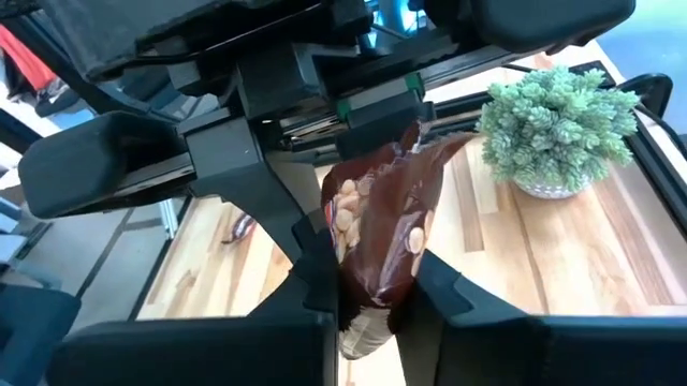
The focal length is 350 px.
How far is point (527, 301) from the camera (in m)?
0.364
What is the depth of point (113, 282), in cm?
211.8
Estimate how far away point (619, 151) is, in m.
0.342
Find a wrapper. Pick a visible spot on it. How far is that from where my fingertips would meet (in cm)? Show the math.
Where the fingertips would meet: pixel (375, 250), depth ≈ 10.9 cm
Wrapper: pixel (380, 187), depth ≈ 7.9 cm
Ahead = object depth - fingertip depth = 7.9 - 10.9 = -3.0 cm
Right of the fingertips ≈ -0.2 cm
Down from the fingertips ≈ -1.9 cm
Distance = sqrt(ahead^2 + right^2 + down^2) = sqrt((-3.0)^2 + (-0.2)^2 + (-1.9)^2) = 3.6 cm
